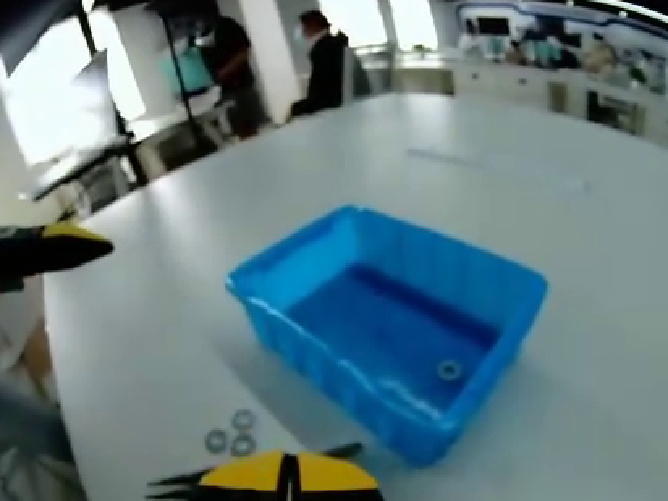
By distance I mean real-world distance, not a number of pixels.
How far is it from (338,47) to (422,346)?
1.752 metres

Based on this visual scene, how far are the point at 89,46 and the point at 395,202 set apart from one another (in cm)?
90.5

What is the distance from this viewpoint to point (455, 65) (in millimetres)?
2313

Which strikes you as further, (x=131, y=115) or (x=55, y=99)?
(x=131, y=115)

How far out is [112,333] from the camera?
267 mm

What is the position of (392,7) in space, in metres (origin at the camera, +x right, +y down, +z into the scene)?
(1.021, -3.739, 4.256)

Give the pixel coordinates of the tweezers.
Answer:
(191,479)

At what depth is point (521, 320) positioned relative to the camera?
152 millimetres

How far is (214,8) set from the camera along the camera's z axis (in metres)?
1.470

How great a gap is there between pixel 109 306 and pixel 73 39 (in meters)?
4.088

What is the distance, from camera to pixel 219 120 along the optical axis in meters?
2.318

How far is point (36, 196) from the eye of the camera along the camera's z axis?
52.4cm

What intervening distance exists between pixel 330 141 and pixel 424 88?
2672 mm

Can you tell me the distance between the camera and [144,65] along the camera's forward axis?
10.177ft

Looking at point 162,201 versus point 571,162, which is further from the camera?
point 162,201

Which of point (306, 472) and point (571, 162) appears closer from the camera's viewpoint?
point (306, 472)

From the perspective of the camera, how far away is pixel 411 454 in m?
0.147

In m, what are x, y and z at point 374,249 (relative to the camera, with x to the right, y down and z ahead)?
(0.033, -0.001, 0.276)
